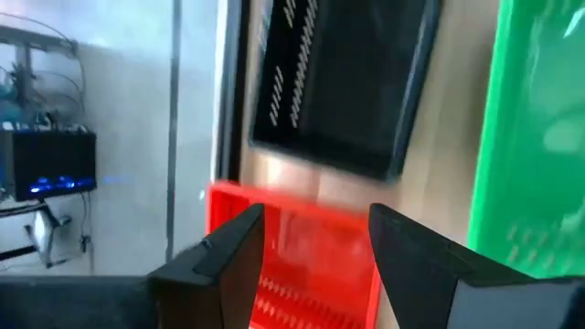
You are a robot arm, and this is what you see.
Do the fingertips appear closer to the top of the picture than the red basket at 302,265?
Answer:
yes
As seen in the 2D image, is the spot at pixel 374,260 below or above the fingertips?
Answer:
below
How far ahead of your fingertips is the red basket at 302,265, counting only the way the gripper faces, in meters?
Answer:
0.149
